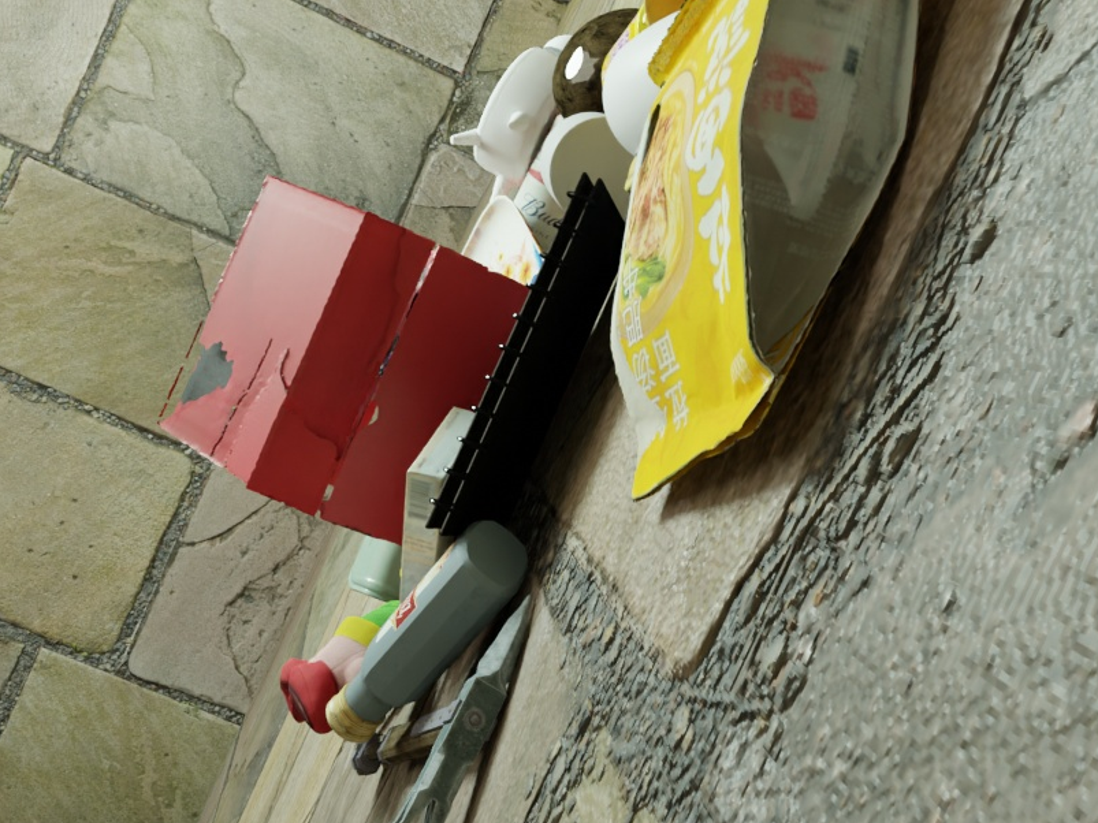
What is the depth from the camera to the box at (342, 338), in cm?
90.6
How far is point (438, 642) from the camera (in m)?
0.748
